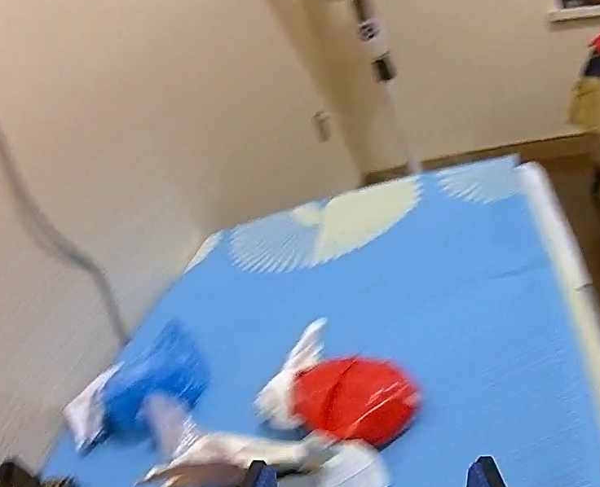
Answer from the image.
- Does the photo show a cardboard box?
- no
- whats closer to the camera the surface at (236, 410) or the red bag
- the red bag
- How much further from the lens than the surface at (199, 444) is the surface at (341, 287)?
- 259 millimetres
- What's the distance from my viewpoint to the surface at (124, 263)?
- 585 millimetres
